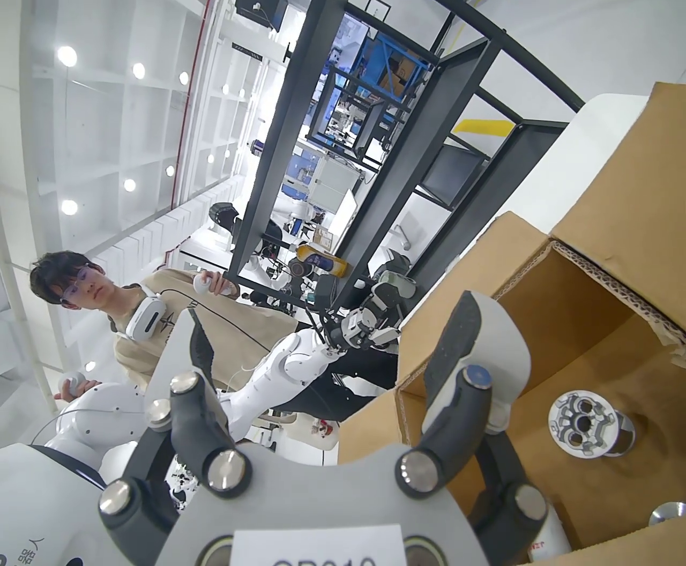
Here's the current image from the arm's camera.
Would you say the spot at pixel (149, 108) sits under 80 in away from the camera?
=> no
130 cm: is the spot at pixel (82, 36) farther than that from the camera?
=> yes
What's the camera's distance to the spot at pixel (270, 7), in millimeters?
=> The camera is 2534 mm from the spot at pixel (270, 7).
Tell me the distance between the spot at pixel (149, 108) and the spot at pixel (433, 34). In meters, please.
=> I get 5.05 m.
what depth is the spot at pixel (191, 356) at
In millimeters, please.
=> 90 mm, roughly.
